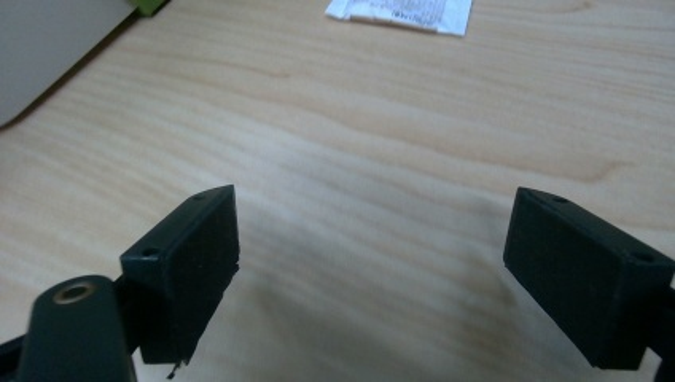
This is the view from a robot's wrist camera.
* **distance from camera to the box @ <56, 48>:** 15 cm
* **sensor-to-surface at <54, 209> distance:** 13 cm
* **distance from camera to the surface at <19, 271>:** 12 cm
* **viewer distance to the surface at <155, 75>:** 16 cm
* **the surface at <647, 258> distance from lens:** 6 cm
* **depth of the surface at <74, 198>:** 13 cm
* **the surface at <152, 175> distance from lens:** 14 cm
